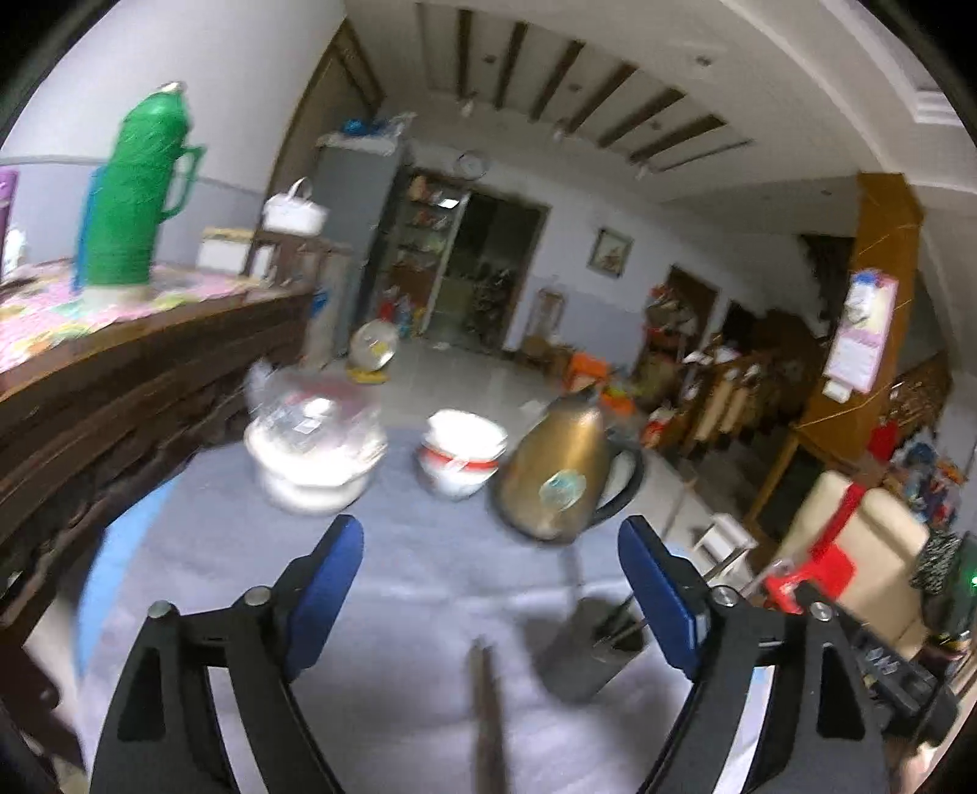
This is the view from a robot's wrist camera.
1. Does the width of the gold kettle exceed 40cm?
nope
2. i need the depth for the grey cloth seen at (x=384, y=701)
Use cm.
around 24.8cm
3. From the camera, how far is the gold kettle? Use cm.
around 51.9cm
